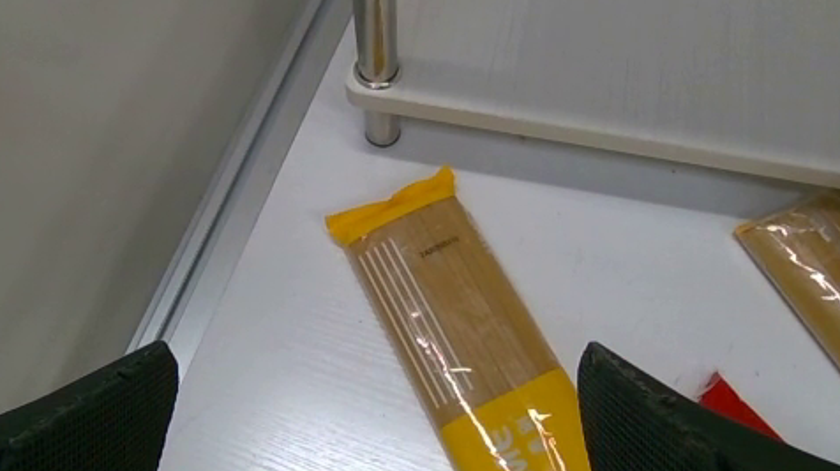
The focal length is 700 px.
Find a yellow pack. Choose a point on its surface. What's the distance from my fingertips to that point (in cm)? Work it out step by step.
Where the fingertips would meet: pixel (372, 352), depth ≈ 14.9 cm
Yellow pack: pixel (496, 392), depth ≈ 39.5 cm
Ahead = object depth - fingertip depth = 39.5 - 14.9 = 24.6 cm
Right of the fingertips ≈ 6.1 cm
Down from the fingertips ≈ 5.0 cm
Total distance = √(ahead² + right² + down²) = √(24.6² + 6.1² + 5.0²) = 25.8 cm
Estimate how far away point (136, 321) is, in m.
0.484
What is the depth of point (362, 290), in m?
0.446
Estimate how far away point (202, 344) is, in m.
0.433
